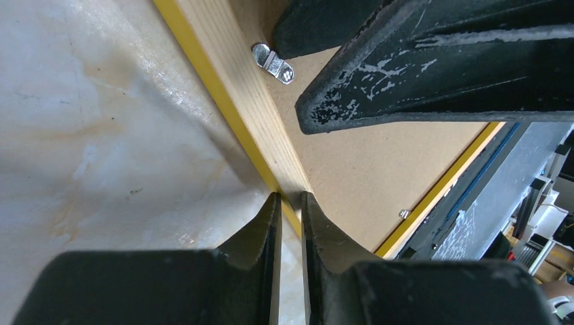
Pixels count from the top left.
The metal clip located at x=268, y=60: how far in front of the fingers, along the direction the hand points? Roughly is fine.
Approximately 3 cm.
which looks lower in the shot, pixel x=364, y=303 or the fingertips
Pixel x=364, y=303.
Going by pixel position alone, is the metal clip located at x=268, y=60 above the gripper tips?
Yes.
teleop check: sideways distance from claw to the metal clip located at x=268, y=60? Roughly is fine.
1 cm left.
